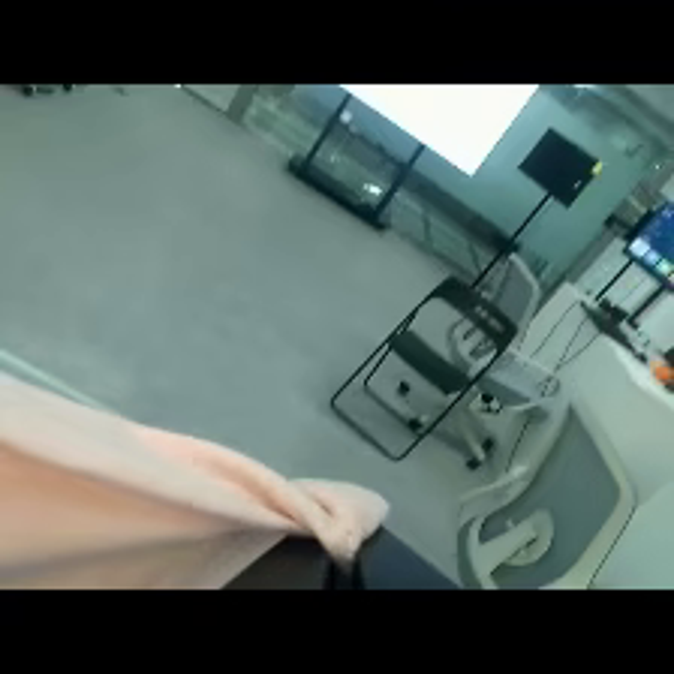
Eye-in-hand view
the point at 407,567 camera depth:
12.3 cm
